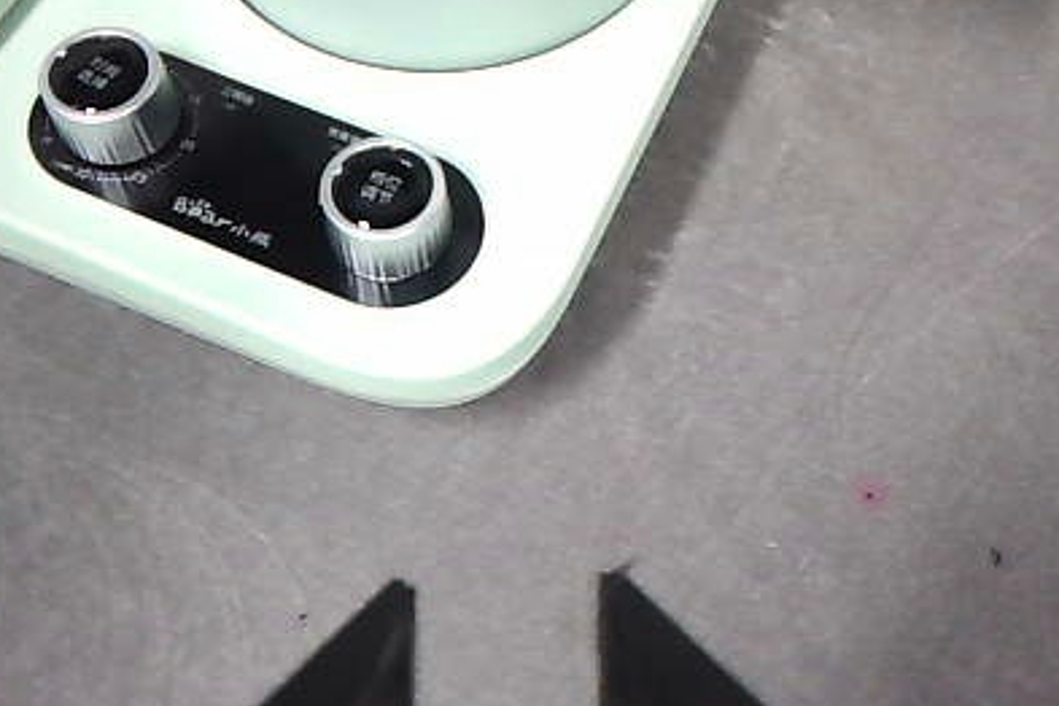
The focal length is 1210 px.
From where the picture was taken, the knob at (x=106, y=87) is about 13 in away.
